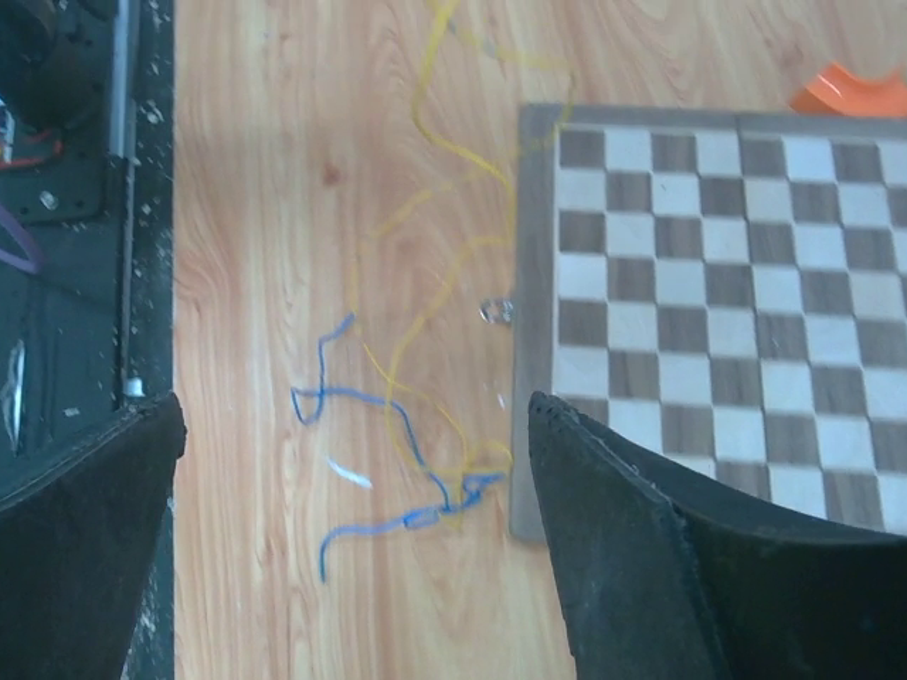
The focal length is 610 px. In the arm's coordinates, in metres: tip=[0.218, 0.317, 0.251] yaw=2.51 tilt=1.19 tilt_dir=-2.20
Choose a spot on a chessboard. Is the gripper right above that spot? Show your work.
Chessboard: at (750, 276)
Where the gripper would land: (374, 486)
Error right in the picture ≈ 0.235 m
Error up in the picture ≈ 0.121 m
Picture right, in the arm's axes = (cos(yaw), sin(yaw)) = (cos(2.51), sin(2.51)) = (-0.807, 0.590)
Picture up, in the arm's axes = (-sin(yaw), cos(yaw)) = (-0.590, -0.807)
Move = error right × picture right + error up × picture up = 0.235 × (-0.807, 0.590) + 0.121 × (-0.590, -0.807) = (-0.261, 0.041) m
Goal = tip + move = (0.218, 0.317) + (-0.261, 0.041) = (-0.043, 0.358) m
Distance to move = √((-0.261)² + 0.041²) = 0.264 m
Lined up (within 0.02 m)? 0.264 ≥ 0.02, so no
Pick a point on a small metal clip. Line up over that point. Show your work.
Small metal clip: at (495, 305)
Where the gripper would land: (374, 486)
Error right in the picture ≈ 0.081 m
Error up in the picture ≈ 0.116 m
Picture right, in the arm's axes = (cos(yaw), sin(yaw)) = (cos(2.51), sin(2.51)) = (-0.807, 0.590)
Picture up, in the arm's axes = (-sin(yaw), cos(yaw)) = (-0.590, -0.807)
Move = error right × picture right + error up × picture up = 0.081 × (-0.807, 0.590) + 0.116 × (-0.590, -0.807) = (-0.134, -0.046) m
Goal = tip + move = (0.218, 0.317) + (-0.134, -0.046) = (0.084, 0.271) m
Distance to move = √((-0.134)² + (-0.046)²) = 0.142 m
Lined up already (within 0.02 m)? 0.142 ≥ 0.02, so no
